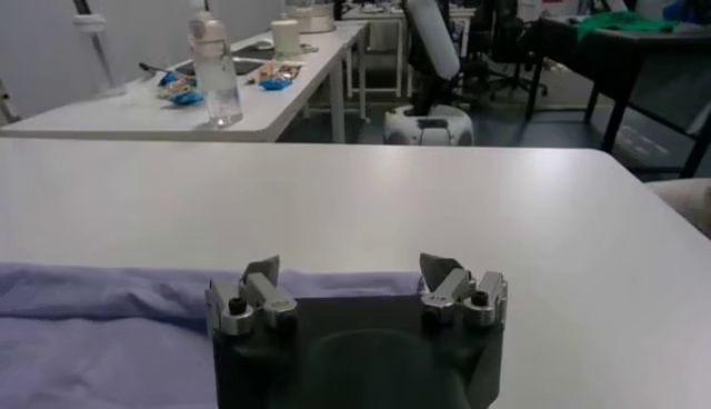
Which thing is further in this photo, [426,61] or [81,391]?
[426,61]

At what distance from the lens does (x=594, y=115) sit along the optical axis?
3.062m

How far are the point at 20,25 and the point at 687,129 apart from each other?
10.612ft

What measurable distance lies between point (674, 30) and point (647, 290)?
2256 mm

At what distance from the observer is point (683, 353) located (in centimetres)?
27.9

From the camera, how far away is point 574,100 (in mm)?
3253

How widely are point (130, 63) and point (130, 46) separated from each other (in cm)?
9.6

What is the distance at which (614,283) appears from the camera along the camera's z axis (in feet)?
1.126

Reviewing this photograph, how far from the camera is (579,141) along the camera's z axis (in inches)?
103.54

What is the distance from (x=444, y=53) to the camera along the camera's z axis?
207.2 centimetres

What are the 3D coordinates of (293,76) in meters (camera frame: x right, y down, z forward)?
(-0.193, -0.389, 1.080)

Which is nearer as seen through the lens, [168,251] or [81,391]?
[81,391]

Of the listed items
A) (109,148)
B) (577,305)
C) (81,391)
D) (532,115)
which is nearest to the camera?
(81,391)

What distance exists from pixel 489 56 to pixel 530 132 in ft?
3.648

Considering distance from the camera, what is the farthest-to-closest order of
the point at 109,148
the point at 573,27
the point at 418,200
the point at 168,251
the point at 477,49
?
the point at 477,49, the point at 573,27, the point at 109,148, the point at 418,200, the point at 168,251

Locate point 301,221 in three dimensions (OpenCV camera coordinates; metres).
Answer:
(-0.069, 0.016, 0.442)

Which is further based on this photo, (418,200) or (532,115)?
(532,115)

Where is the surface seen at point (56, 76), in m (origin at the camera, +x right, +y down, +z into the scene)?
(-1.373, -0.599, 1.652)

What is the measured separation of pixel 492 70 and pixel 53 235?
396.2cm

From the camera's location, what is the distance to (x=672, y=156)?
7.652 ft

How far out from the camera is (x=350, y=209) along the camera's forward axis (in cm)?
46.2

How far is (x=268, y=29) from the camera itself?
3805mm

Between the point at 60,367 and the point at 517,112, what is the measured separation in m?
3.435
